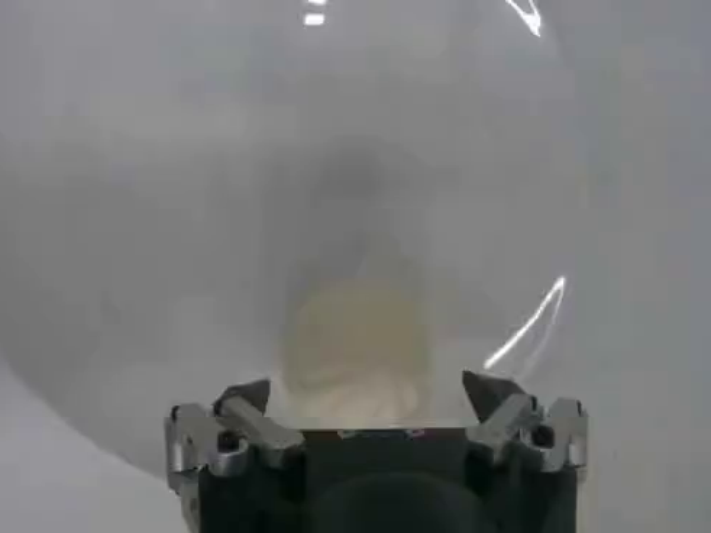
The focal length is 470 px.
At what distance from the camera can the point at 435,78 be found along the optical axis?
260 mm

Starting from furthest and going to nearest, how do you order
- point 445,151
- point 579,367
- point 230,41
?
point 579,367 → point 445,151 → point 230,41

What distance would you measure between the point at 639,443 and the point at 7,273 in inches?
14.81

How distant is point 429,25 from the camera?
0.256m

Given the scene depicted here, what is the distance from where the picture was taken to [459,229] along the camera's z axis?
269mm

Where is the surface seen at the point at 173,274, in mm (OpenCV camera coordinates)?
(-89, 4, 227)

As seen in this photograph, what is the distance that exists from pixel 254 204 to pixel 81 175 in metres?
0.079

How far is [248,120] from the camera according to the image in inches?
9.29

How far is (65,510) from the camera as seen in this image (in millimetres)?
217

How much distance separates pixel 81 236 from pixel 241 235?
0.072 m

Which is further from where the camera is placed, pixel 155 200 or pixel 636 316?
pixel 636 316

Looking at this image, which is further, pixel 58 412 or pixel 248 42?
pixel 248 42

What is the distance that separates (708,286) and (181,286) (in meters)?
0.342

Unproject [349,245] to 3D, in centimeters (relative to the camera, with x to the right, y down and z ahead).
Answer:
(-0.3, -1.1, 25.2)

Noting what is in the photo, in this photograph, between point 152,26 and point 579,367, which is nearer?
point 152,26

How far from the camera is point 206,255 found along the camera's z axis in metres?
0.232

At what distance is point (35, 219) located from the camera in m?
0.205

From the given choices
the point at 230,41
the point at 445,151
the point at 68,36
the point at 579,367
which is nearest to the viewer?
the point at 68,36

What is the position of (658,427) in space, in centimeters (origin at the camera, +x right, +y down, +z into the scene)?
(20.4, 10.9, 31.8)

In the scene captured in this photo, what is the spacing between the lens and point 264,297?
240mm

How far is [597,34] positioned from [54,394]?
0.364 metres

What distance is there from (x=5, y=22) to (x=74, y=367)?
5.92 inches

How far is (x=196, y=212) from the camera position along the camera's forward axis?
23.0 centimetres
